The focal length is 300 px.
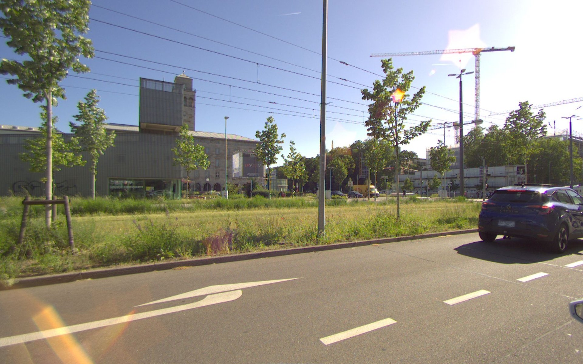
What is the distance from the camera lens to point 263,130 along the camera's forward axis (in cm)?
2003

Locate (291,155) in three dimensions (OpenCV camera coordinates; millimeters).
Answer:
(-279, -3380, 37000)

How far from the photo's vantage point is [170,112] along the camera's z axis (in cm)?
3483

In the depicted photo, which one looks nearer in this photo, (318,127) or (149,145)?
(318,127)

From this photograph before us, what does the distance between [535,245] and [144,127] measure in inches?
1531

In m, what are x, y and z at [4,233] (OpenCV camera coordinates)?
(-5.24, 0.85, 5.42)

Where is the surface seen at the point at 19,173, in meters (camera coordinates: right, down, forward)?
(-26.27, -0.97, 28.62)

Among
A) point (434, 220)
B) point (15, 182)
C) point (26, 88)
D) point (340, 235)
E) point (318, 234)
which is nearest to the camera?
point (26, 88)

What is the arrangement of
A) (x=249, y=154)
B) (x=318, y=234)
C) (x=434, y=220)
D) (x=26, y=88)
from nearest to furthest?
(x=26, y=88) < (x=318, y=234) < (x=434, y=220) < (x=249, y=154)

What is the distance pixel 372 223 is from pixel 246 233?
4144 millimetres

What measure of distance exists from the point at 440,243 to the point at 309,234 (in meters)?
3.33

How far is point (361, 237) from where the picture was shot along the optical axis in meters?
7.86

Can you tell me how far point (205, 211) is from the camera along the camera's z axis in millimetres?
13997

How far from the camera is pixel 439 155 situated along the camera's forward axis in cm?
3112

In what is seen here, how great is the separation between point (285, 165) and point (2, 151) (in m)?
27.9

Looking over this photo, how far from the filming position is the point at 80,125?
14.8 metres

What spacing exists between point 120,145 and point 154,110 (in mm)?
5264

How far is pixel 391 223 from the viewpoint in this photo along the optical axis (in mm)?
9485

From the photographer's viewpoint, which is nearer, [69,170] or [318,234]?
[318,234]

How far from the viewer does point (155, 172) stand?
112ft

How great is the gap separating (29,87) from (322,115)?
6046mm

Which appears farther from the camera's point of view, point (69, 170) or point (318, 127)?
point (69, 170)

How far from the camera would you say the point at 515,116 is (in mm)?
16174
